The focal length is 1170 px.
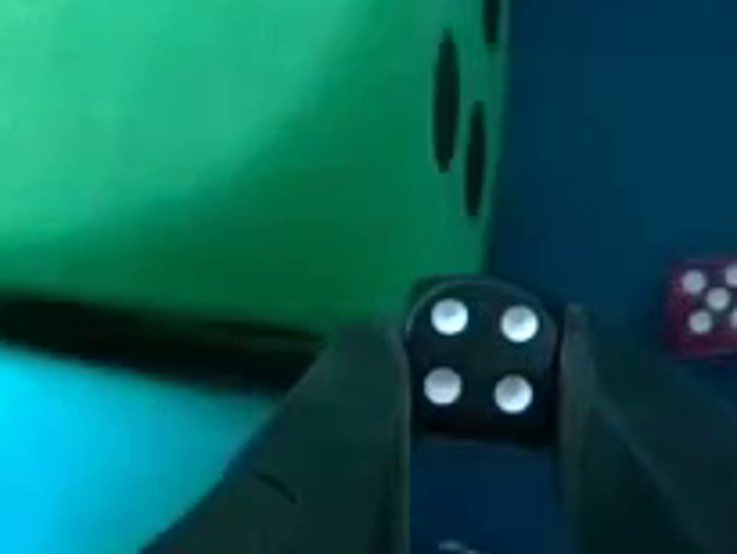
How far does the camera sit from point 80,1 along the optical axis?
0.123 m

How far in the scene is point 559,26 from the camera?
195mm

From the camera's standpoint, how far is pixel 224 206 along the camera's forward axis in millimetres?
120

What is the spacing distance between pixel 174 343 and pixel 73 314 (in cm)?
1.2

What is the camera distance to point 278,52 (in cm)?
11.8

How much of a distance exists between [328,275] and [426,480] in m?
0.067

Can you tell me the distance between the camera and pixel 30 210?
0.122m

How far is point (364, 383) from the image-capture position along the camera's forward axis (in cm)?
9.0

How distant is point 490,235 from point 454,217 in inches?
1.72

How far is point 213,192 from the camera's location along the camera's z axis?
0.120m

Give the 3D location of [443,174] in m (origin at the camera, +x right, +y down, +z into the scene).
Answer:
(0.009, -0.013, 0.143)

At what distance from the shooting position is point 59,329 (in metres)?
0.136

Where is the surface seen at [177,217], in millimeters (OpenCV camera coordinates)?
(-20, -6, 121)

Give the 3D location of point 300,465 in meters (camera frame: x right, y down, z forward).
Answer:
(-0.004, 0.012, 0.076)

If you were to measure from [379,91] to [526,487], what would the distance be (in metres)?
0.086

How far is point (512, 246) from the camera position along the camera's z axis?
19.3cm
